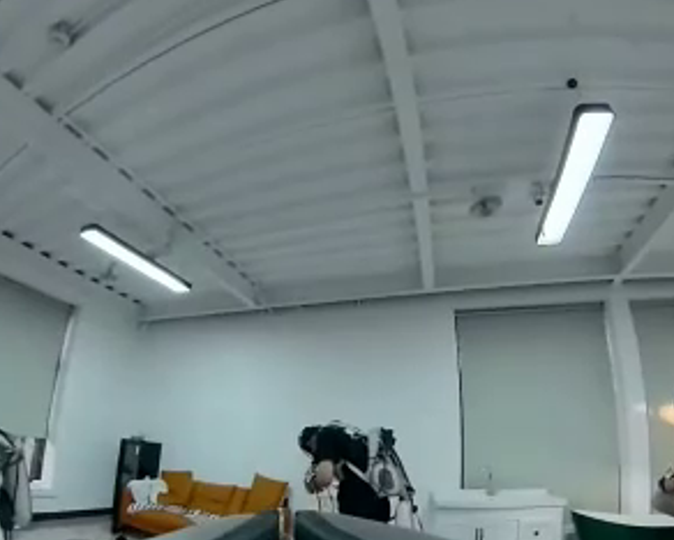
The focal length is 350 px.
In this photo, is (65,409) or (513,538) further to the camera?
(65,409)

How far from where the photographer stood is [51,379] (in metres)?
3.105

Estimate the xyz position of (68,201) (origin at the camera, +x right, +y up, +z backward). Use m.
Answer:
(-2.194, 0.655, -2.432)

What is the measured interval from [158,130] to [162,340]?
125.41 inches

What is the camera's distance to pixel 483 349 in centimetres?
329.3

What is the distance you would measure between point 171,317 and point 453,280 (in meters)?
3.453

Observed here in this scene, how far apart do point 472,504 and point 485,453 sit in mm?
672

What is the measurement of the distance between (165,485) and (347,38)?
4.377m

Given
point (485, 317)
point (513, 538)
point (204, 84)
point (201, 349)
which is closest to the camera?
point (204, 84)

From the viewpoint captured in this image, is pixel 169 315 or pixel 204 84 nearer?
pixel 204 84

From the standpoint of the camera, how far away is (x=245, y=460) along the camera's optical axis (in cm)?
330.7

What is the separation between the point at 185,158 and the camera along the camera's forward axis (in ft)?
7.198

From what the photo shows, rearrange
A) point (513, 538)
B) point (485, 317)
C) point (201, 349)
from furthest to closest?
point (201, 349)
point (485, 317)
point (513, 538)

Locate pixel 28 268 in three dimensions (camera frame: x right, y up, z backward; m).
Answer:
(-3.352, 0.151, -3.011)

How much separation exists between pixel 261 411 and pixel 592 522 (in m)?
3.296

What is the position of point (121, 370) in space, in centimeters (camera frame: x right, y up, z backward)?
(-283.6, -125.3, -392.0)

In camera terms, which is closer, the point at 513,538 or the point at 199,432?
the point at 513,538

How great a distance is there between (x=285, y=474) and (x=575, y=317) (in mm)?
3378

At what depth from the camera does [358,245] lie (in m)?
3.210

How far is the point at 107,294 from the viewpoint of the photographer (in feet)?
13.018

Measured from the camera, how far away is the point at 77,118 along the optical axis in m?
1.774

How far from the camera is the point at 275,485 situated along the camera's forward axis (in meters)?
3.021

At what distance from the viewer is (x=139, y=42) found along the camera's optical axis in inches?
57.12
